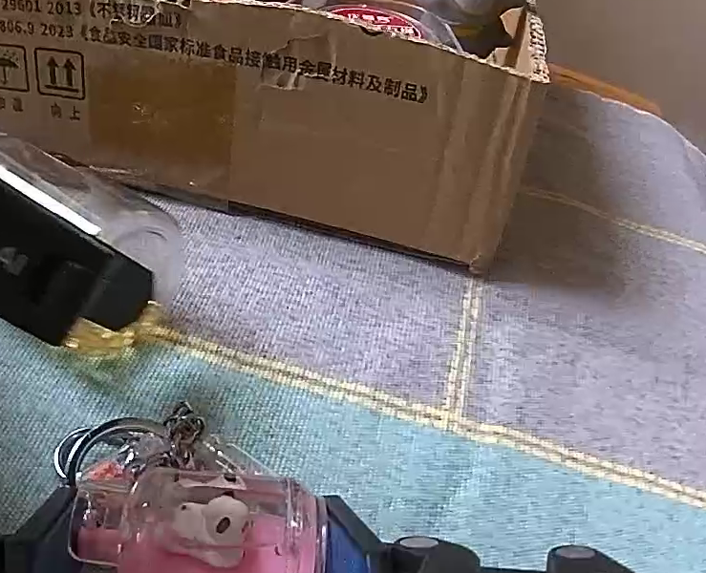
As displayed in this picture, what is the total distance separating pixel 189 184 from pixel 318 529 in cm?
16.4

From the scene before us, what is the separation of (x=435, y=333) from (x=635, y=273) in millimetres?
113

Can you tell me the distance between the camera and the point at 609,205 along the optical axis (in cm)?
33.0

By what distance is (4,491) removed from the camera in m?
0.155

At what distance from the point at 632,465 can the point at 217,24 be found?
7.42 inches

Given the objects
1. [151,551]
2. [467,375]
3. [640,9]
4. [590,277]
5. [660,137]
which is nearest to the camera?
[151,551]

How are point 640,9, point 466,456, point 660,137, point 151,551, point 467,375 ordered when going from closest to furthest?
point 151,551, point 466,456, point 467,375, point 660,137, point 640,9

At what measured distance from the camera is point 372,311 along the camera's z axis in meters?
0.234

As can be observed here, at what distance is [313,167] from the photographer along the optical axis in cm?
24.0

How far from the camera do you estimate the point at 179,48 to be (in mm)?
221

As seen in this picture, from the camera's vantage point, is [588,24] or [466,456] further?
[588,24]

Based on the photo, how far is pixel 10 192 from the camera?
12.1 centimetres

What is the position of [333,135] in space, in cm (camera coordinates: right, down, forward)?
(-0.5, -5.0, 23.1)

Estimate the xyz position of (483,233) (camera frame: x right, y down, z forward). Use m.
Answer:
(0.045, -0.018, 0.243)

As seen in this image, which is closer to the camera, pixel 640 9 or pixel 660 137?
pixel 660 137

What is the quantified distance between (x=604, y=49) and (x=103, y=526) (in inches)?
44.21

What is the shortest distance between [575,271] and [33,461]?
212 mm

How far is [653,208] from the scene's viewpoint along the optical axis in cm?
34.0

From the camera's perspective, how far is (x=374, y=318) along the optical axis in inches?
9.15

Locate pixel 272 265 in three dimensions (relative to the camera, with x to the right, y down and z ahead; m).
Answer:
(-0.027, -0.007, 0.242)

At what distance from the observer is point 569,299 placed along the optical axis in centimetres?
26.2

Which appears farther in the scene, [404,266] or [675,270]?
[675,270]

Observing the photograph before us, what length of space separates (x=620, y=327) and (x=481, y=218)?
0.234ft
